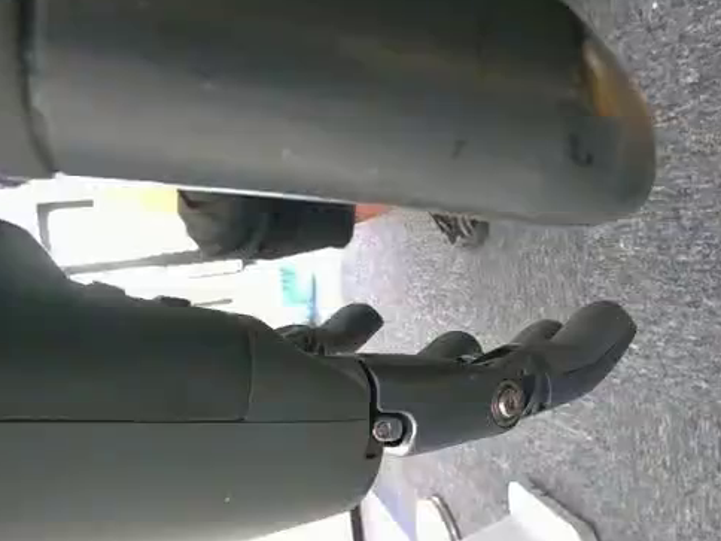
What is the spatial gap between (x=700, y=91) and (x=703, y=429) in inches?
18.27

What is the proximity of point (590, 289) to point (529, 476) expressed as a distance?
0.52 m

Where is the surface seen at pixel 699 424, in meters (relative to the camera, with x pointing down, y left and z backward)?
(0.218, -0.480, -0.861)

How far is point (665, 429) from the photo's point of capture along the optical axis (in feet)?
3.06

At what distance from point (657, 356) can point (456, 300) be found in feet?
2.44

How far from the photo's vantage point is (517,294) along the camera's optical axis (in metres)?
1.32

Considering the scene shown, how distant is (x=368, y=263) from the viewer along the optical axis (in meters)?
2.35

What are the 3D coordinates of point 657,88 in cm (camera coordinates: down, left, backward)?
(-25.3, -41.3, -84.7)

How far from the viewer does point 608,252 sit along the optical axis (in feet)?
3.30

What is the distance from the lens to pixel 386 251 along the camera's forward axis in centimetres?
214.9

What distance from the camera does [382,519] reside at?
105.67 inches

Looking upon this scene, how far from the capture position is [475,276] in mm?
1503

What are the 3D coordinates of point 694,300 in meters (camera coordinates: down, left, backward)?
(0.041, -0.460, -0.836)

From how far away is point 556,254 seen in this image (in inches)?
45.55

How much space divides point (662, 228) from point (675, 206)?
0.04 metres

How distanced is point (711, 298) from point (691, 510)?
0.33 m

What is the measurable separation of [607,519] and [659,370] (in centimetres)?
35.2

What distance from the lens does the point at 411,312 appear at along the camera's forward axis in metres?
2.00
